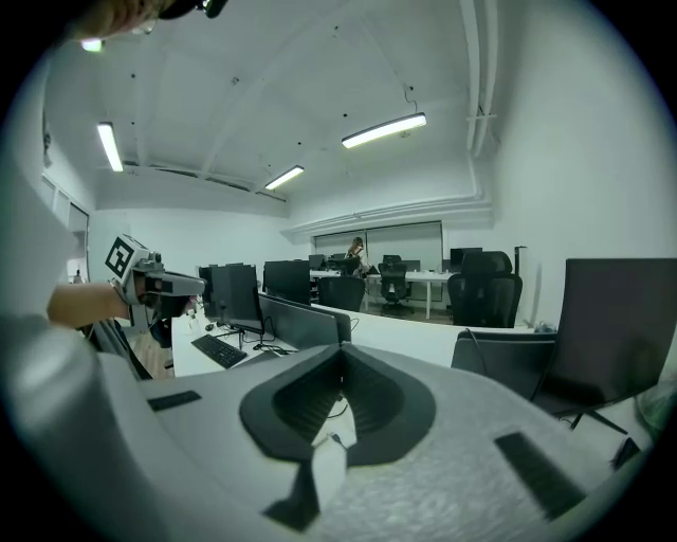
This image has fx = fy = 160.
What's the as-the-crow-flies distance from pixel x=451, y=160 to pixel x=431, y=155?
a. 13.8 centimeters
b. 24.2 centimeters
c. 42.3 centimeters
c
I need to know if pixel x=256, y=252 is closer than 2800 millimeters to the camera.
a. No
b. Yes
a
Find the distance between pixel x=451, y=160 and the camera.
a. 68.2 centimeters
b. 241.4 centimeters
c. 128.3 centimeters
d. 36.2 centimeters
b
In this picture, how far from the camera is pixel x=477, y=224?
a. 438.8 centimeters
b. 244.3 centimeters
b
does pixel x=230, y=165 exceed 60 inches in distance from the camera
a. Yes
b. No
a
